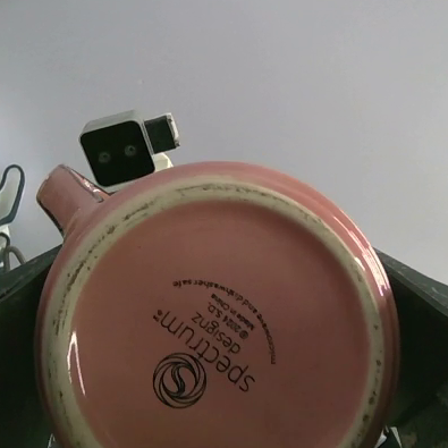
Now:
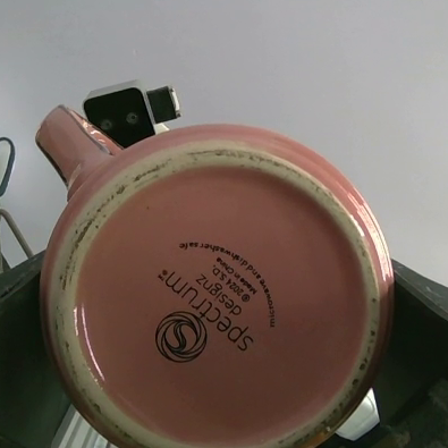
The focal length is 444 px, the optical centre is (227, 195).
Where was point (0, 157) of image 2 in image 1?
[10, 183]
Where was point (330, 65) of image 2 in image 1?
[331, 91]
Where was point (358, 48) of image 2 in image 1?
[359, 74]
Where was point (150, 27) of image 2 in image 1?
[155, 57]
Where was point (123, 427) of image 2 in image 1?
out of view
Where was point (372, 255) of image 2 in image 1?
moved
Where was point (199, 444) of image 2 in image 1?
out of view
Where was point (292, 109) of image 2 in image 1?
[294, 134]
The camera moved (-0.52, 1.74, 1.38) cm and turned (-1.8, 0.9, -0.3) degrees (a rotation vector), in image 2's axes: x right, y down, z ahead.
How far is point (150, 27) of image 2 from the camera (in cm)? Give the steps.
In image 1: (155, 57)
Lens distortion: small
With the camera's turn undone = (155, 57) rotated by (1.8, -0.9, 0.3) degrees = (148, 41)
Shift in y = 41 - 27 = 14 px
Pixels from centre = 41 - 195 = -154 px
Depth = (focal length × move down - pixels from centre × move ahead) / shift = (444 × 1.74 - (-154) × 1.38) / 14 = (772.56 - (-212.52)) / 14 = 985.08 / 14 = 70.4 cm
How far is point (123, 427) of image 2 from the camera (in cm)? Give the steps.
In image 1: out of view, so can't triangulate
Estimated depth ≈ 9.8 cm
